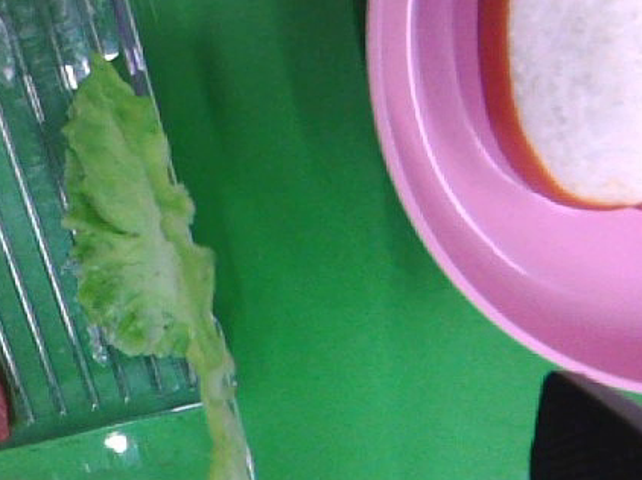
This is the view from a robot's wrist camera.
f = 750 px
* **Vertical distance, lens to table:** 0.22 m.
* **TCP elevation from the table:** 0.12 m.
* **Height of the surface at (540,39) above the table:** 0.02 m.
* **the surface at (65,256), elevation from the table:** 0.00 m.
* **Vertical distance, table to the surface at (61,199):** 0.00 m.
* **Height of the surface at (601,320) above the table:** 0.02 m.
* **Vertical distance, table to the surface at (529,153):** 0.02 m.
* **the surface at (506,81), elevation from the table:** 0.02 m.
